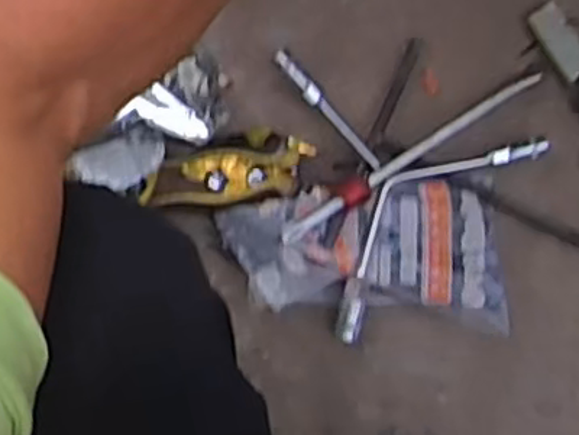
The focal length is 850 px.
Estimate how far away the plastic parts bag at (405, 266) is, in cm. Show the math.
Edges: (217, 231), (498, 259)
Physical size ≈ 22.9 cm
Size in the image = √((498 - 217)² + (259 - 231)²) = 282 px
Distance = focal length · physical size / size in the image = 850 · 22.9 / 282 = 69.0 cm
